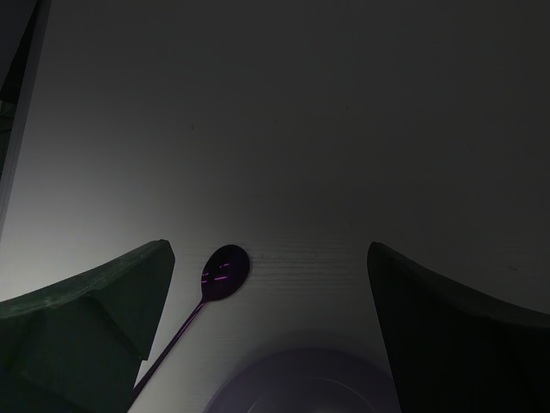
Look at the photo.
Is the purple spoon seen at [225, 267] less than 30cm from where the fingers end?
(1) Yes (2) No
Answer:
1
